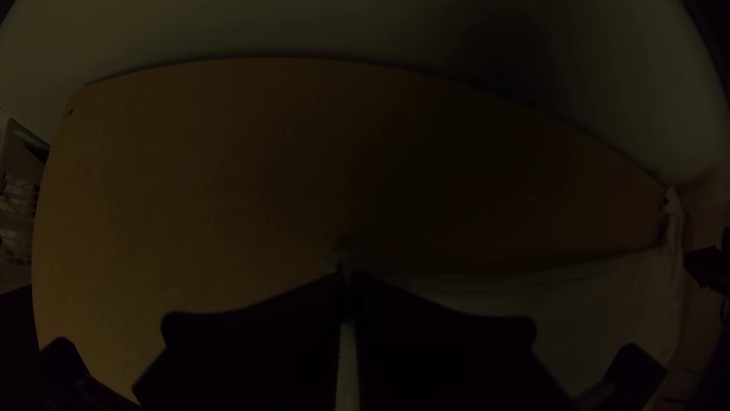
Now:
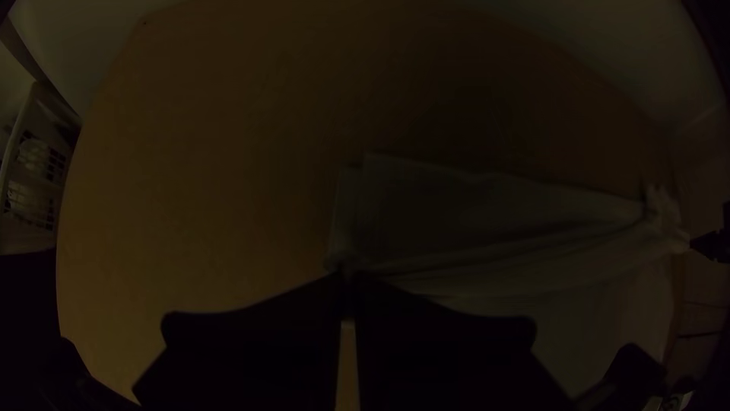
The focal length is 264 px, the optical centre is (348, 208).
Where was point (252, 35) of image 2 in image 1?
[161, 205]
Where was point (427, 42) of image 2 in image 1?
[454, 238]
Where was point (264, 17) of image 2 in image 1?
[180, 155]
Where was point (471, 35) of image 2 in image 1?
[531, 192]
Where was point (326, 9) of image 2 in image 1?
[279, 142]
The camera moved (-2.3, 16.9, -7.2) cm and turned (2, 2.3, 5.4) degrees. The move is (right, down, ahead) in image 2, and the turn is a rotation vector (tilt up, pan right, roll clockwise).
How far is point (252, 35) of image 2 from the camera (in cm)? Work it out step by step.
Match in image 1: (161, 205)
Lens distortion: too large to triangulate
Depth ≈ 18.8 cm
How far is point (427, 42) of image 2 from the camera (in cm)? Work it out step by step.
Match in image 1: (454, 238)
Lens distortion: too large to triangulate
Depth ≈ 20.1 cm
